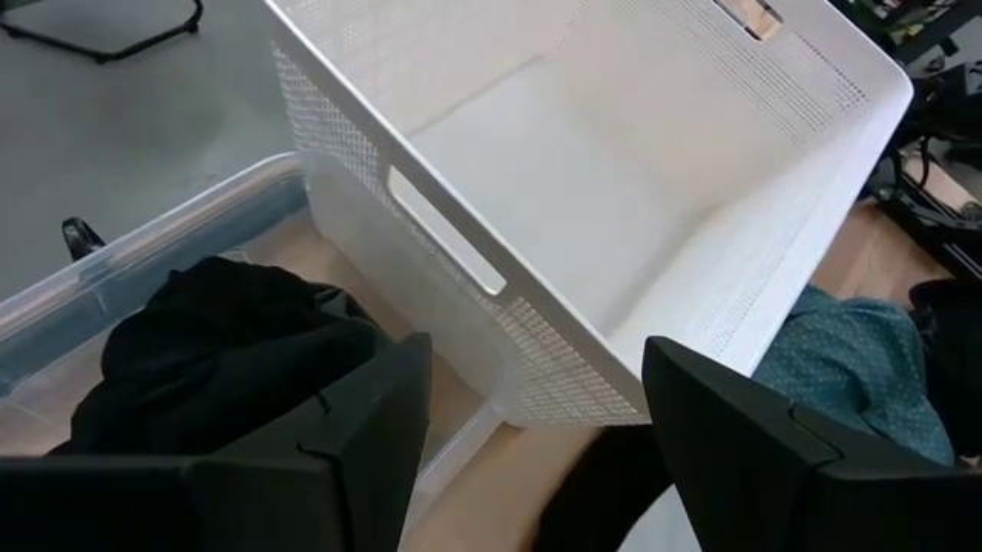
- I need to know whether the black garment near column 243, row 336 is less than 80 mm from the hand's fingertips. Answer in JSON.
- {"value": false}
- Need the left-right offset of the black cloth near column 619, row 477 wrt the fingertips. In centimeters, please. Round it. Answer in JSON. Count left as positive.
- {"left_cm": -9}
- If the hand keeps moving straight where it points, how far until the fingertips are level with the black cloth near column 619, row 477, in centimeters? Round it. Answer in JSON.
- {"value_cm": 21}
